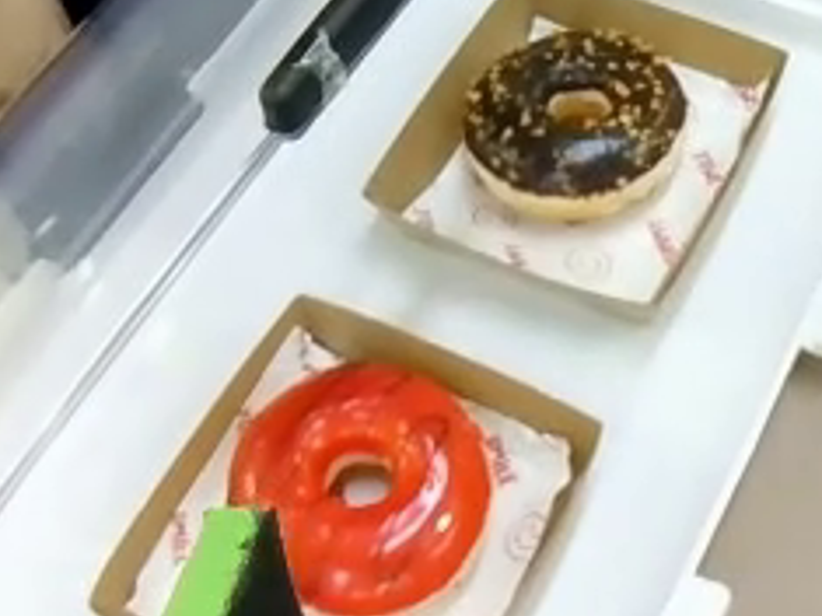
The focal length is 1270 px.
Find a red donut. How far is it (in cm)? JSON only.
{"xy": [379, 558], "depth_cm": 39.6}
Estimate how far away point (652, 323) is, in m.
0.484
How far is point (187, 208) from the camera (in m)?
0.300
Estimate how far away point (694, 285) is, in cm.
49.5
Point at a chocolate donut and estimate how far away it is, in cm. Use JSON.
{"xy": [575, 120], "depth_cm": 52.2}
